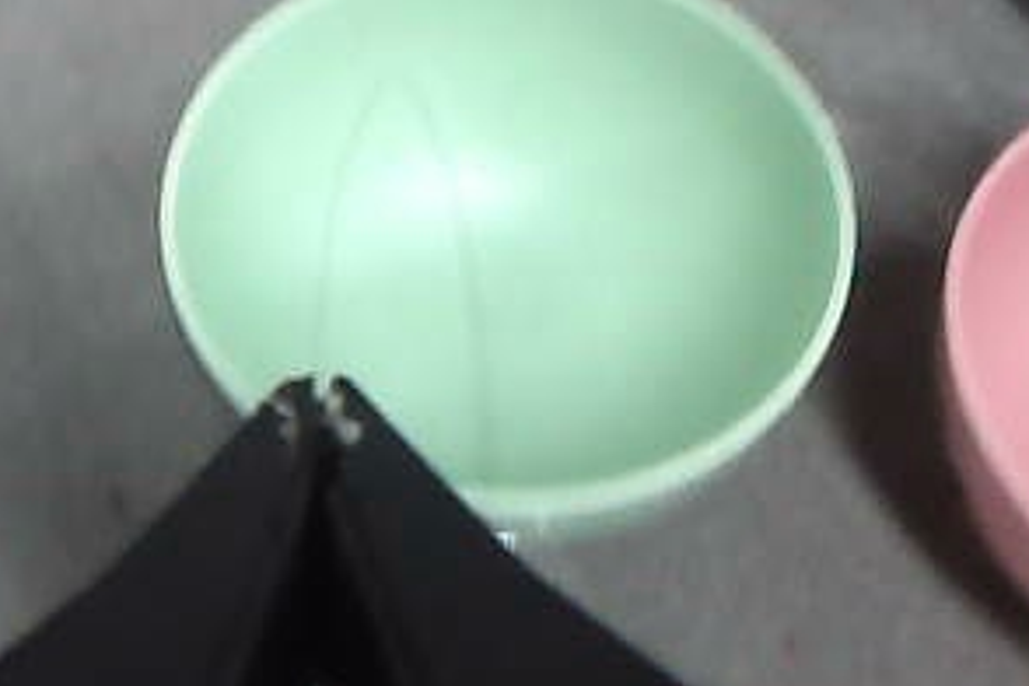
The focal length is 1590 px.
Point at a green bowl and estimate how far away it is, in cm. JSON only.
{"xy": [495, 180], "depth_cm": 41.8}
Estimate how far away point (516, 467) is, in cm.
37.0
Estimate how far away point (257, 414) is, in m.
0.12
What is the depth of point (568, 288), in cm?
40.6
